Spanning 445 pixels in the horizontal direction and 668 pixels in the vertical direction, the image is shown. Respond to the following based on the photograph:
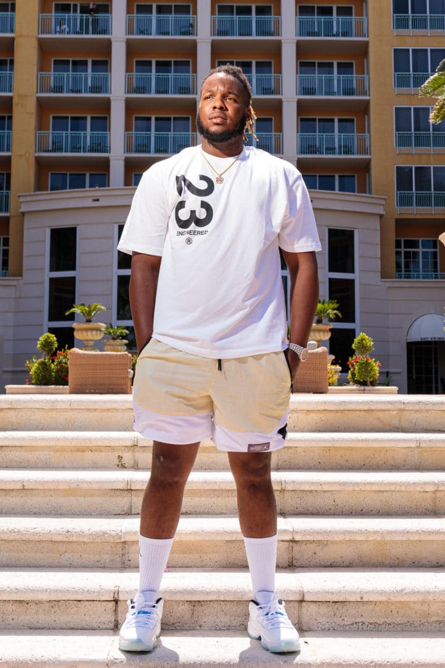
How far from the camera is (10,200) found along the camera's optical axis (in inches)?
1086

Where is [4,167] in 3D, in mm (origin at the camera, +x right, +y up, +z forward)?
(-9595, 7315, 28656)

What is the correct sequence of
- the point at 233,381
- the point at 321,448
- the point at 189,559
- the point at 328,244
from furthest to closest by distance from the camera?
1. the point at 328,244
2. the point at 321,448
3. the point at 189,559
4. the point at 233,381

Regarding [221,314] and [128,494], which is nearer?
[221,314]

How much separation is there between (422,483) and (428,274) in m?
26.0

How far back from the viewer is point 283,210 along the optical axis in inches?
108

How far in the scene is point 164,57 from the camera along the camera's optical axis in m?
28.5

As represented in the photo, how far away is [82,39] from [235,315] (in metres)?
28.4

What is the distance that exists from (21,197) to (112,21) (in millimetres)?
8512

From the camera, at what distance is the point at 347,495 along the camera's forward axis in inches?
145

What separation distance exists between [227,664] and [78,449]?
185 cm

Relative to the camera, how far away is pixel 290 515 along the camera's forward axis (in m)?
3.68

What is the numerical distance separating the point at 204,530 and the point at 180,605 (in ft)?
1.50

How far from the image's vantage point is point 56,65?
2855 cm

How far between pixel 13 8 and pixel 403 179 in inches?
748

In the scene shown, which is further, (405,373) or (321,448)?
(405,373)

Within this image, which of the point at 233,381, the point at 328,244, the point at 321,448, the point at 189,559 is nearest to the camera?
the point at 233,381

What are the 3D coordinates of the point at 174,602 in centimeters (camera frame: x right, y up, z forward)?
(-22, -122, 297)

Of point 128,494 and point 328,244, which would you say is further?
point 328,244

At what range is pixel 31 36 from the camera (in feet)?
90.3

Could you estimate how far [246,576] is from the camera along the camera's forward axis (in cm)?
319

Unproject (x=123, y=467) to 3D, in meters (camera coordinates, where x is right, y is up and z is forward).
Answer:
(-0.62, -0.83, 4.06)

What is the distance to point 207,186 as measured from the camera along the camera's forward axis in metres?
2.72
